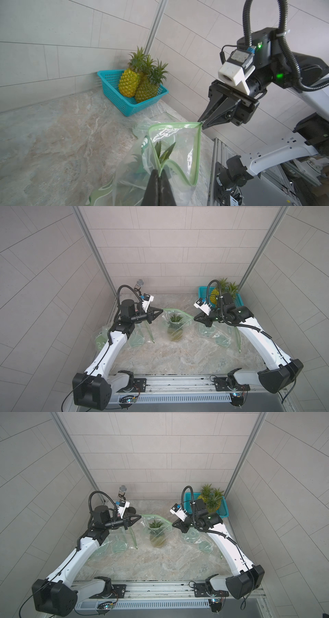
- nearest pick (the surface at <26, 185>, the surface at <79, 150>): the surface at <26, 185>
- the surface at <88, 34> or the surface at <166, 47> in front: the surface at <88, 34>
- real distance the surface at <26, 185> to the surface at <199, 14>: 906 millimetres
